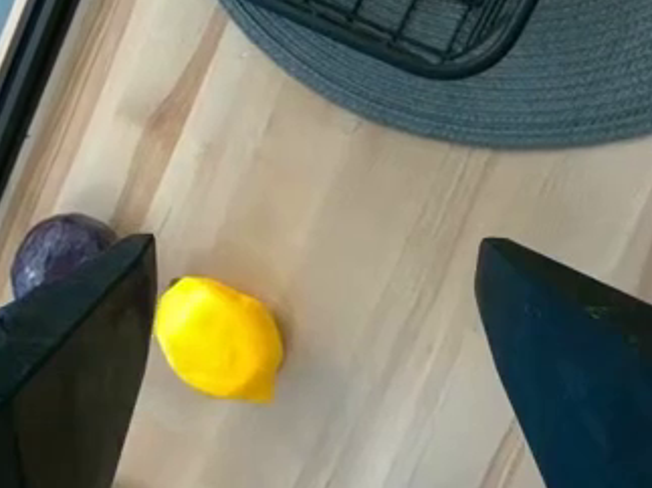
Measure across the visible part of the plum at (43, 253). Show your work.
Physical span ≈ 5.2 cm
Edges: (10, 270), (104, 223)
Span in the image = √((104 - 10)² + (270 - 223)²) = 105 px
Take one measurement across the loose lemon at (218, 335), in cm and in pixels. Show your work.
Physical span ≈ 5.1 cm
Edges: (204, 394), (231, 287)
Span in the image = √((231 - 204)² + (394 - 287)²) = 110 px
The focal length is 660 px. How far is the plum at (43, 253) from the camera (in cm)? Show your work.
Distance = focal length · physical span / span in the image = 660 · 5.2 / 105 = 32.7 cm
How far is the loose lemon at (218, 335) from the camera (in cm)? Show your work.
Distance = focal length · physical span / span in the image = 660 · 5.1 / 110 = 30.6 cm
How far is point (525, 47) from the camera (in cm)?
30.7
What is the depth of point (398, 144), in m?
0.324
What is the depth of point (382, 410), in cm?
31.7
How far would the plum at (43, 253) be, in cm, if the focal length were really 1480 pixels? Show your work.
Distance = focal length · physical span / span in the image = 1480 · 5.2 / 105 = 73.3 cm
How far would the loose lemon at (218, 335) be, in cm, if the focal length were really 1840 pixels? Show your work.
Distance = focal length · physical span / span in the image = 1840 · 5.1 / 110 = 85.3 cm
